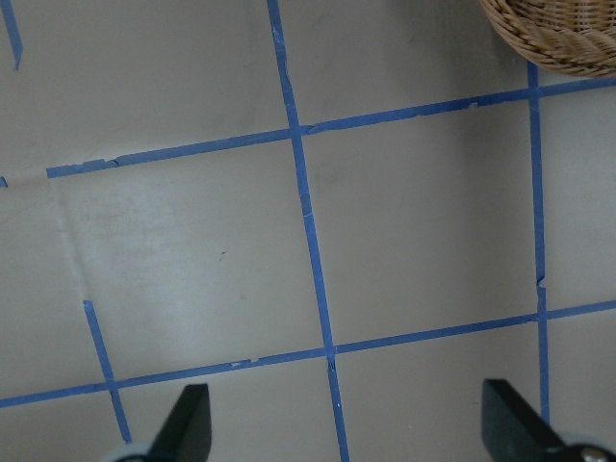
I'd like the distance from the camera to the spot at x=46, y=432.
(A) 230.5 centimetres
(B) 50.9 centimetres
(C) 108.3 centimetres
B
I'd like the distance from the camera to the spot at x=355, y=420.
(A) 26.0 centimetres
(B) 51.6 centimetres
B
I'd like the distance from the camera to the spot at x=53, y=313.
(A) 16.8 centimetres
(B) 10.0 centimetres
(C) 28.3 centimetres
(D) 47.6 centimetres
D
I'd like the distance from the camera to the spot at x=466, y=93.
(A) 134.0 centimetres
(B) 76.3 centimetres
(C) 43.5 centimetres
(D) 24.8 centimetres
C
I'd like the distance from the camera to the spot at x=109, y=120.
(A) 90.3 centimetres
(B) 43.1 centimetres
B
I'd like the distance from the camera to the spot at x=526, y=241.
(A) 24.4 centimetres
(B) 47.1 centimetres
B
